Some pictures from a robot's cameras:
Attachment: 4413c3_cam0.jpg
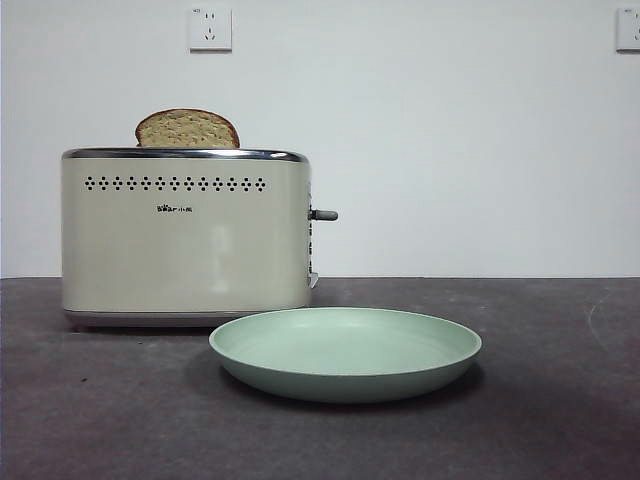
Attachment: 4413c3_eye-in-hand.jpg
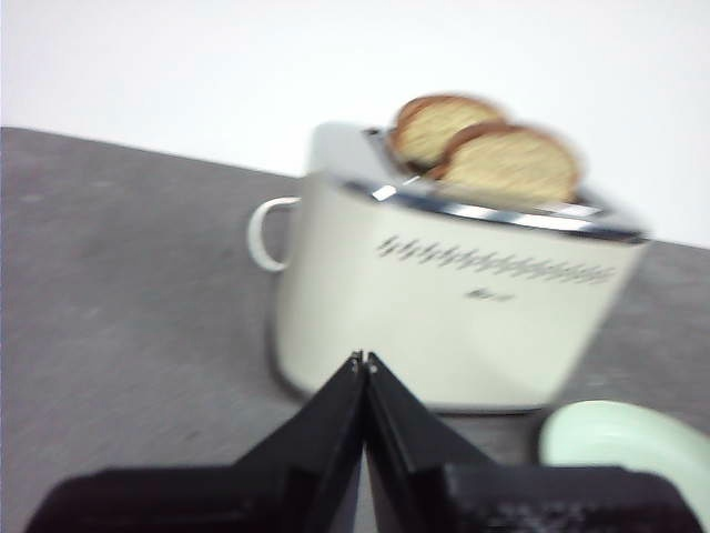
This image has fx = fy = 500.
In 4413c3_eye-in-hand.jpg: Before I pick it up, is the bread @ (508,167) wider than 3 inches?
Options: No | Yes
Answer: No
